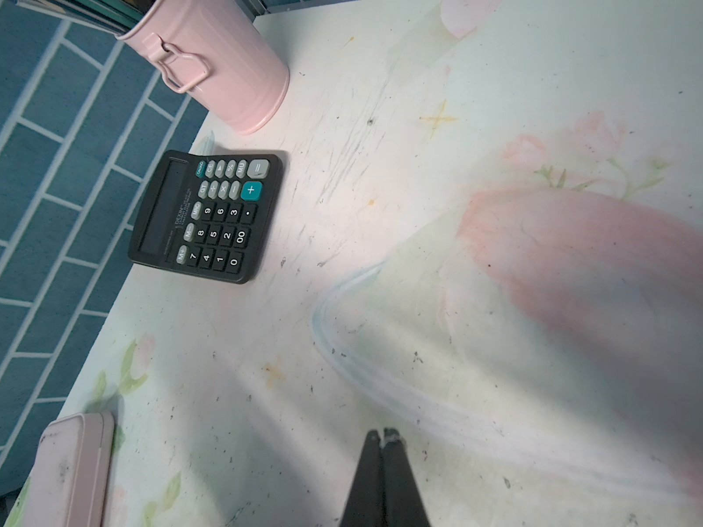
measured depth of the point at (x=516, y=347) = 152 millimeters
the point at (x=424, y=154) compared to the point at (x=305, y=165), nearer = the point at (x=424, y=154)
closest between the point at (x=637, y=221) and the point at (x=368, y=445) = the point at (x=368, y=445)
the point at (x=135, y=197) depth value = 443 millimeters
